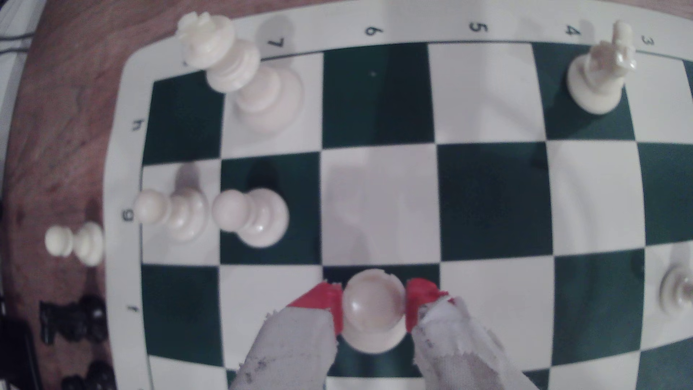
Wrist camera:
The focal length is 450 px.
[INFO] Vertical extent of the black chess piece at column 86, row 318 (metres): 0.036
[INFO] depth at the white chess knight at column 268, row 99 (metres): 0.138
